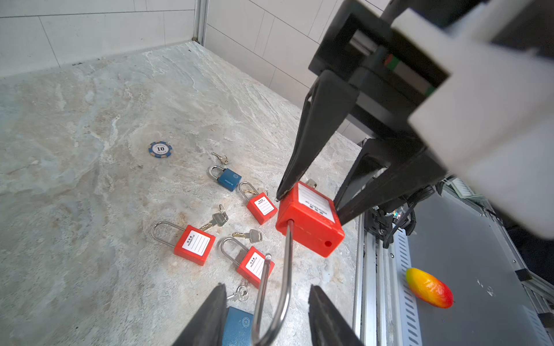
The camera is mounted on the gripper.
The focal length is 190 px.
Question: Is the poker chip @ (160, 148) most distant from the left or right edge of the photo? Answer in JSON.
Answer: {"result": "right"}

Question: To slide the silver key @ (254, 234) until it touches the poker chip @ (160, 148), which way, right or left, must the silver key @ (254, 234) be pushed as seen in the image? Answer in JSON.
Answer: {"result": "left"}

